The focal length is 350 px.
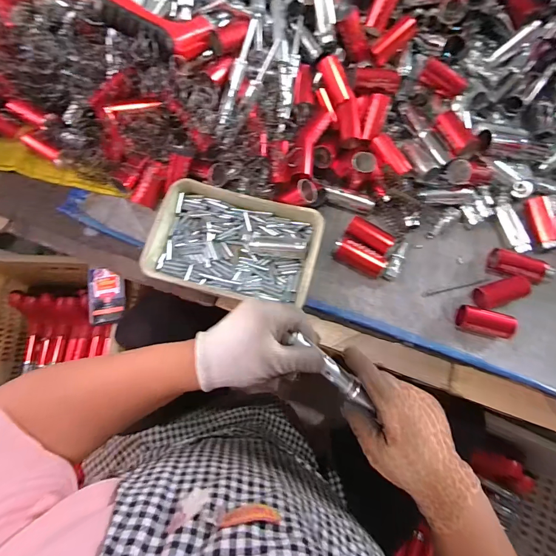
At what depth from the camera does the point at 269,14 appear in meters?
0.476

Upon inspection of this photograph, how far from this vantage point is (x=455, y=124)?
0.456 meters

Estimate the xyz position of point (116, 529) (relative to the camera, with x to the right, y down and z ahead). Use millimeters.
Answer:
(-99, 155, 216)

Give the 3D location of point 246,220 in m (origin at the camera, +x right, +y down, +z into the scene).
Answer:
(-0.042, -0.076, 0.466)

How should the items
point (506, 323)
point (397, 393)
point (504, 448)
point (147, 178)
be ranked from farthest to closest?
point (504, 448) → point (147, 178) → point (506, 323) → point (397, 393)

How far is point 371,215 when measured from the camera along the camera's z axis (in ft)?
1.615

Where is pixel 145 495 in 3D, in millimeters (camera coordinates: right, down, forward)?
(-95, 156, 251)

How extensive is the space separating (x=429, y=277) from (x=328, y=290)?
13.4 cm

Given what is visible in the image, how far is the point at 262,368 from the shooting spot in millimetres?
312

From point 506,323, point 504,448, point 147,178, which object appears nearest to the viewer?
point 506,323

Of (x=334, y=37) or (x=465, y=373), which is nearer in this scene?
(x=465, y=373)

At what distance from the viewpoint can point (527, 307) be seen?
1.478 ft

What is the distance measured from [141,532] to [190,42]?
1.693 feet

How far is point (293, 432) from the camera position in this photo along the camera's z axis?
0.559 meters

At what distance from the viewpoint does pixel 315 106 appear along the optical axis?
19.11 inches

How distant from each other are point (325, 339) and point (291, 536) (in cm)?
23.8

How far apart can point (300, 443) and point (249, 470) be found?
10.44 inches

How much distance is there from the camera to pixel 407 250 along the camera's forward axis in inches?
18.44

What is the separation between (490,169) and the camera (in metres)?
0.477

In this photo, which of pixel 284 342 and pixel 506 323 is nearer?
pixel 284 342

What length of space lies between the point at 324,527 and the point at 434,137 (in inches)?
18.28

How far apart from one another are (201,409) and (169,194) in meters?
0.336

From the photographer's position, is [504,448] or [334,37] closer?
[334,37]
